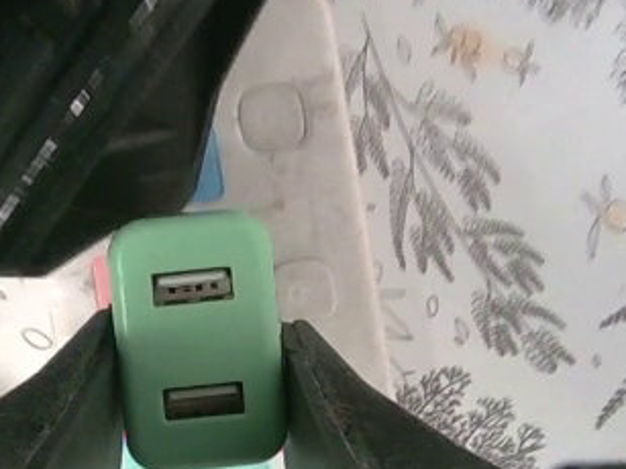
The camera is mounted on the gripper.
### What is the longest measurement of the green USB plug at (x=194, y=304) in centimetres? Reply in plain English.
The longest measurement of the green USB plug at (x=194, y=304) is around 3.9 cm.

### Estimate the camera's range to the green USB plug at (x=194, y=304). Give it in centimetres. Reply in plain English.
The distance from the camera to the green USB plug at (x=194, y=304) is 12.3 cm.

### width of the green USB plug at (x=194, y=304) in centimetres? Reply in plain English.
A grasp on the green USB plug at (x=194, y=304) requires a jaw opening of about 2.4 cm.

